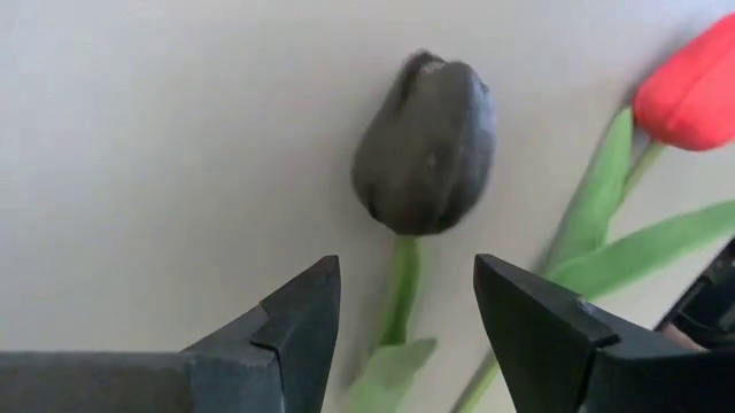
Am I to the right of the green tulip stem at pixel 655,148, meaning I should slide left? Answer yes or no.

no

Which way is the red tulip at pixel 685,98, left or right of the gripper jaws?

right

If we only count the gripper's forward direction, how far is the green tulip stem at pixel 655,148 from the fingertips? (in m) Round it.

around 0.04m

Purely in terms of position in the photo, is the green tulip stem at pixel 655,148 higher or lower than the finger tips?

higher

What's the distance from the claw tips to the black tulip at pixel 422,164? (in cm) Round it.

around 4cm

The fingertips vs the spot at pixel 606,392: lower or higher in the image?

higher

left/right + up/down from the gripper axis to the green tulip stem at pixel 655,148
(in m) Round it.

0.10m right, then 0.03m up

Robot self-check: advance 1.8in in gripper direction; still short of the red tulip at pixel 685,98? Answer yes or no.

no

